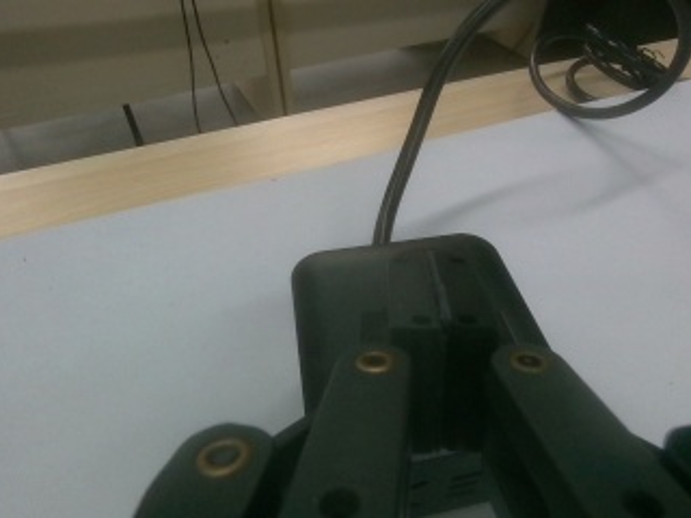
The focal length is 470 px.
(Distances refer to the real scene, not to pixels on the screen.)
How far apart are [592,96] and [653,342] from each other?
0.797 feet

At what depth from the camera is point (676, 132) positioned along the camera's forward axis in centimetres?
28.1

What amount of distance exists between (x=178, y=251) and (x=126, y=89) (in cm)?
119.4

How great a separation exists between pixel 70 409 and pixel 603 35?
404mm

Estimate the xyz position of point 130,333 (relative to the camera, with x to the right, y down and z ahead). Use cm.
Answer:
(-8.5, 3.0, 19.2)

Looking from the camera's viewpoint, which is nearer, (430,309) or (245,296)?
(430,309)

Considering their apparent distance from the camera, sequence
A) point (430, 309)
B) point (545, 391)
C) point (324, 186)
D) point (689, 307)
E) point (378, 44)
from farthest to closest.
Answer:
1. point (378, 44)
2. point (324, 186)
3. point (689, 307)
4. point (430, 309)
5. point (545, 391)

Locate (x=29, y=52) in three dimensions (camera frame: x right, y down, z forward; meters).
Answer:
(-0.712, -0.466, 1.109)

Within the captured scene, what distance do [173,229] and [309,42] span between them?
1249 mm

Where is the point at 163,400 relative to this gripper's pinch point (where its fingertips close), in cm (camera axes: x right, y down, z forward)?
(-8.2, 4.3, 5.8)

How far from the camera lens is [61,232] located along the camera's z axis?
23.5 centimetres

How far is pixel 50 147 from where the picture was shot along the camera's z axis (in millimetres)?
1544

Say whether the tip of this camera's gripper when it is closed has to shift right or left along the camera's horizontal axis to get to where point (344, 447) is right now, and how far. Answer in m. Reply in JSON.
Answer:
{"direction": "left", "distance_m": 0.018}

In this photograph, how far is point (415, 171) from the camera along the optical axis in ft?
0.85

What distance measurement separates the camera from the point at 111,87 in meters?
1.22

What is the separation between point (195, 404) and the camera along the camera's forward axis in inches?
6.66

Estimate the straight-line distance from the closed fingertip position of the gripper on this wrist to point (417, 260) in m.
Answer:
0.009

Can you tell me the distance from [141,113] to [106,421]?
5.158 ft

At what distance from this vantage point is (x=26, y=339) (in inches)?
7.59

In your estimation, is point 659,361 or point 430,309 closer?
point 430,309

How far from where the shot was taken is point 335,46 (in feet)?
4.48

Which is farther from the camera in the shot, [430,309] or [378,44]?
[378,44]

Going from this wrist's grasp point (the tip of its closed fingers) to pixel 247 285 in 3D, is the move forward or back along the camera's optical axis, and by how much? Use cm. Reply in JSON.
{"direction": "forward", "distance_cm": 9.4}

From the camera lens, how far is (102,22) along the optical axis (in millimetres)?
1123

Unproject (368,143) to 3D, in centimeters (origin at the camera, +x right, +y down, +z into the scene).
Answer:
(1.6, -7.9, 32.0)

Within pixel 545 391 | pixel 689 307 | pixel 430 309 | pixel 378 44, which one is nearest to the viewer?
pixel 545 391

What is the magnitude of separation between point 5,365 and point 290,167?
18.2 centimetres
